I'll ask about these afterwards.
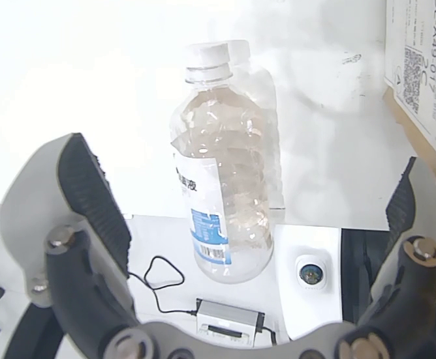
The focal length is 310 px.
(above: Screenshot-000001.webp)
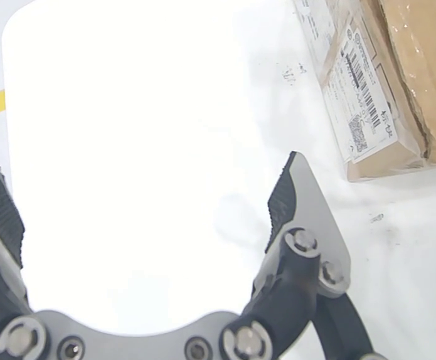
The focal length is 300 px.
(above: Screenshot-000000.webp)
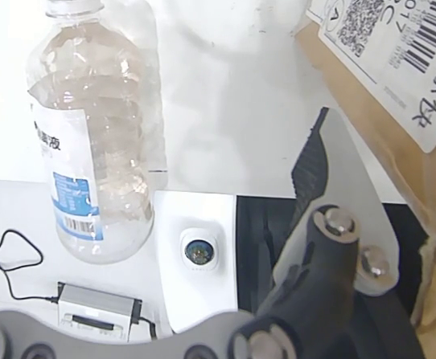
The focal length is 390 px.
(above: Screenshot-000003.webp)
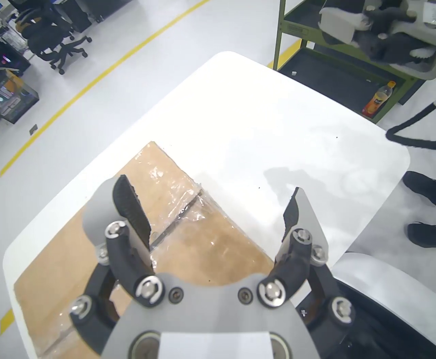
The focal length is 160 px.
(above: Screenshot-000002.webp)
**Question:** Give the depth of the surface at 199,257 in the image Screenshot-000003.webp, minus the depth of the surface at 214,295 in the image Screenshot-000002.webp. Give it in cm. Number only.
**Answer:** 61.5

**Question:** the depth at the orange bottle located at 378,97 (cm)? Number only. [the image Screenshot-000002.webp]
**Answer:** 74.7

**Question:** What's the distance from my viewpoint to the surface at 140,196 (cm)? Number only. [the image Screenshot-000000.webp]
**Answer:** 36.6

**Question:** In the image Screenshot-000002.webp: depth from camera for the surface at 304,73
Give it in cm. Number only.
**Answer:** 100.4

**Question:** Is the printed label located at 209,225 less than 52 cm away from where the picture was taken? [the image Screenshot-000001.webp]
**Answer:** Yes.

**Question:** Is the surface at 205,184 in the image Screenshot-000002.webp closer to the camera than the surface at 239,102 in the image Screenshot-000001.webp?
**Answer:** No.

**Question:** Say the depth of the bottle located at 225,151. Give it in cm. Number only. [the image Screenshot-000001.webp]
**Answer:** 21.1

